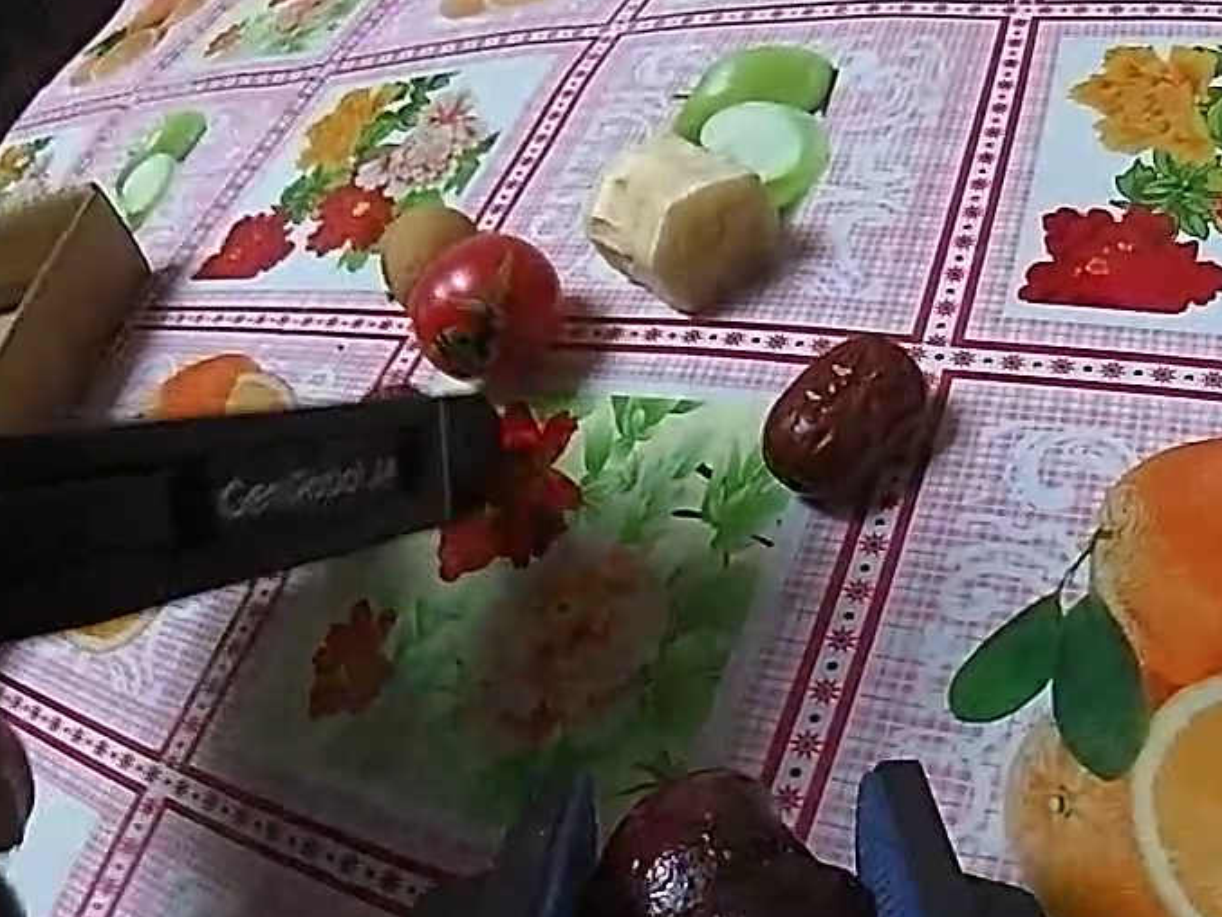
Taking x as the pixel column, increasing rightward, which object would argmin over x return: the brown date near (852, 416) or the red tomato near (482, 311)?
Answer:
the red tomato
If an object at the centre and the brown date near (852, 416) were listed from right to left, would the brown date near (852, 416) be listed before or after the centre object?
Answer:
before
